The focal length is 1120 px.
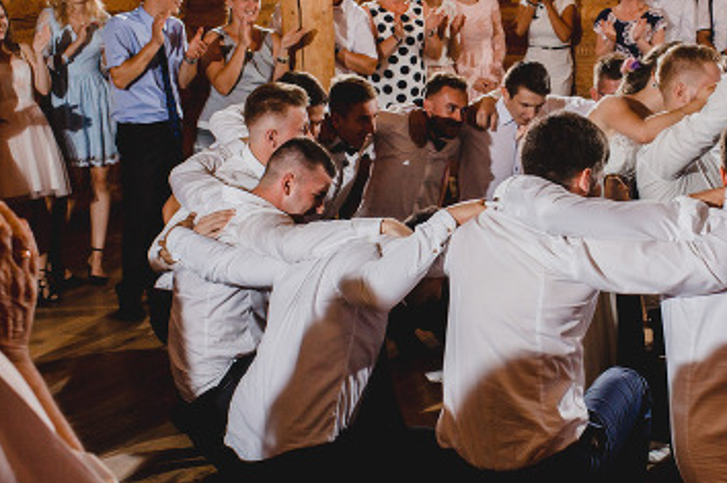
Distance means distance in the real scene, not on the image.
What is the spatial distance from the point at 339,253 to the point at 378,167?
1.84m

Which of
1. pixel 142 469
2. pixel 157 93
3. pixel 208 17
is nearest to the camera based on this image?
pixel 142 469

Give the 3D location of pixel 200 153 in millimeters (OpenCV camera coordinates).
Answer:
(-561, -311, 4016)

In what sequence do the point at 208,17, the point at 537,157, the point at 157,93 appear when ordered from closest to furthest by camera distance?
the point at 537,157 → the point at 157,93 → the point at 208,17

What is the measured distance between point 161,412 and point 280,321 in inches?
61.6

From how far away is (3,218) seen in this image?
4.00ft

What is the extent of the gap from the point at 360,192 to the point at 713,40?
134 inches

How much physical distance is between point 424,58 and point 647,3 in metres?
1.53

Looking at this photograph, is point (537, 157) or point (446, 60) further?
point (446, 60)

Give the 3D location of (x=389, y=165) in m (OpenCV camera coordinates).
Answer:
(0.10, -0.30, 4.46)

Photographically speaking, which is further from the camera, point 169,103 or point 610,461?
point 169,103

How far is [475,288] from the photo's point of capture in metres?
2.56

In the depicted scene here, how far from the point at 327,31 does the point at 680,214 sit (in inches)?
144

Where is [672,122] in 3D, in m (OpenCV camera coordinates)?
(1.05, -0.40, 3.72)

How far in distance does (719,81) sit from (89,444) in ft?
7.81

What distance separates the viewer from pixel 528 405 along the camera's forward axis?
8.21ft

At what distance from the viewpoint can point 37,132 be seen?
5823 mm

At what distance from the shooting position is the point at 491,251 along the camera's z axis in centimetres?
254

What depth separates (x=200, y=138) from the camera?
6131 mm

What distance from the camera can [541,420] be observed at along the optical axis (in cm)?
250

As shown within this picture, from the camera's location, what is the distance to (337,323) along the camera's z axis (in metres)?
2.70

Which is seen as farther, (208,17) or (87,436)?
(208,17)

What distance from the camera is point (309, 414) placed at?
275cm
